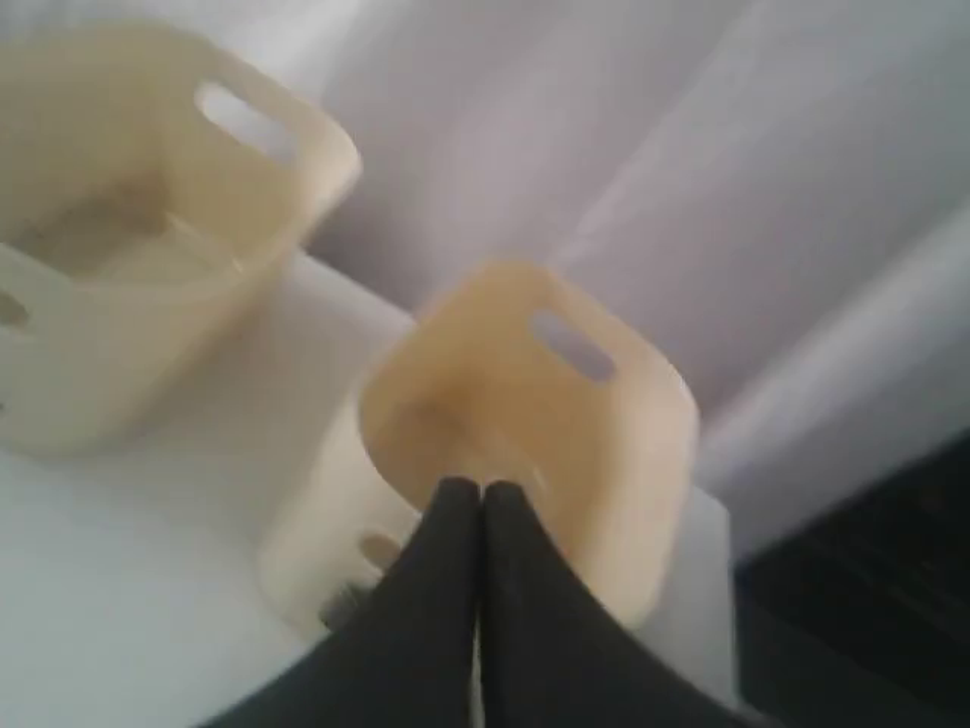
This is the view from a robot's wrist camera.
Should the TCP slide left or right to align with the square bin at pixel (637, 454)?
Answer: Easy: right.
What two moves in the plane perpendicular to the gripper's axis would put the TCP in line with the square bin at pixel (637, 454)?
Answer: It's 0.105 meters to the right and 0.172 meters down.
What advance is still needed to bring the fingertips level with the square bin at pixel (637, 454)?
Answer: 0.328 meters or so.
